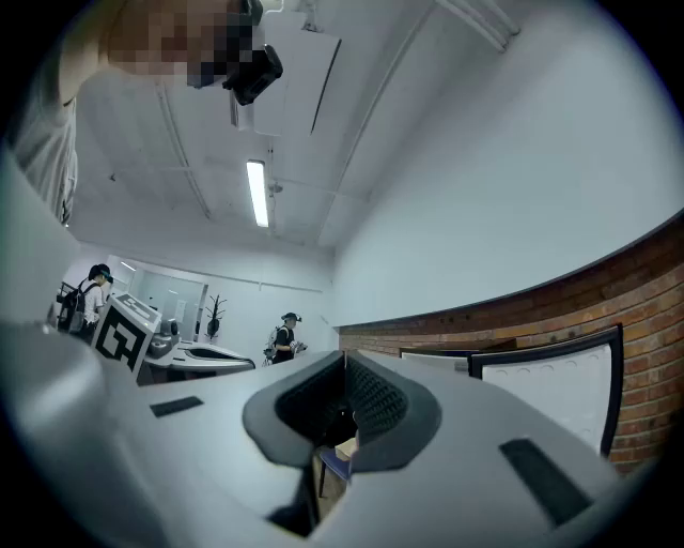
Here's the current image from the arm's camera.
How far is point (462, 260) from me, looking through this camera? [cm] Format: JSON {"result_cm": 73.7}
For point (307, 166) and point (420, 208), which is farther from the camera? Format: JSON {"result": "point (307, 166)"}
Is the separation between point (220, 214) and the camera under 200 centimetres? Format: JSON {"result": false}
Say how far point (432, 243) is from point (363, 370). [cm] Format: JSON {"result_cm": 106.0}
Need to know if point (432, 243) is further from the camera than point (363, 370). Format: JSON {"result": true}
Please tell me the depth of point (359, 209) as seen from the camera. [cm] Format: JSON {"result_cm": 233.9}
